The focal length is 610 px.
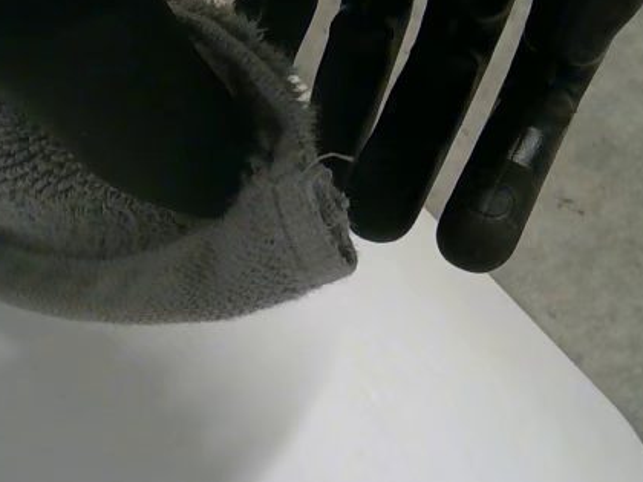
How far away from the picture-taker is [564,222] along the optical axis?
0.614 metres

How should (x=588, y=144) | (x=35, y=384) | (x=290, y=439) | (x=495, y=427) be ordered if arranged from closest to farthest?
(x=35, y=384), (x=290, y=439), (x=495, y=427), (x=588, y=144)

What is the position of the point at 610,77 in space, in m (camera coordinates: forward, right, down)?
(0.570, 0.266, -0.151)

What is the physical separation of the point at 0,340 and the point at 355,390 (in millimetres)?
180

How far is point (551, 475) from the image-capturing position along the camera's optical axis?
409 mm

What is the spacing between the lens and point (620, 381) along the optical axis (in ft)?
2.071

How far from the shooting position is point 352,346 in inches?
13.48

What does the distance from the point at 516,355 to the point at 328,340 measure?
0.261 meters

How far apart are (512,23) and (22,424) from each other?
55.5 centimetres

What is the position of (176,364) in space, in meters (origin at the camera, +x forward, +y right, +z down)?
(0.240, -0.058, 0.050)

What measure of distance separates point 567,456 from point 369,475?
0.245 meters

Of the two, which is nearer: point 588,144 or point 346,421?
point 346,421

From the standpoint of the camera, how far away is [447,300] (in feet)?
1.643

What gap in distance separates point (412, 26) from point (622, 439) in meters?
0.450

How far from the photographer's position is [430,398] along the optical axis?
14.36 inches

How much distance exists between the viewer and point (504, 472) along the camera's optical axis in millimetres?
364

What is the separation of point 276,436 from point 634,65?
1.630 feet

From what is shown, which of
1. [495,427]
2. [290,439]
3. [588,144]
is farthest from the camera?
[588,144]

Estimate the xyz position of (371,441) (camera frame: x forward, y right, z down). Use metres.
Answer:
(0.294, 0.024, 0.098)

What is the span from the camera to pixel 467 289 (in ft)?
1.824

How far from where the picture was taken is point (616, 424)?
59.8 centimetres

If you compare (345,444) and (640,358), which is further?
(640,358)

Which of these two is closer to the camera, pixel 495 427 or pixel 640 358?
pixel 495 427
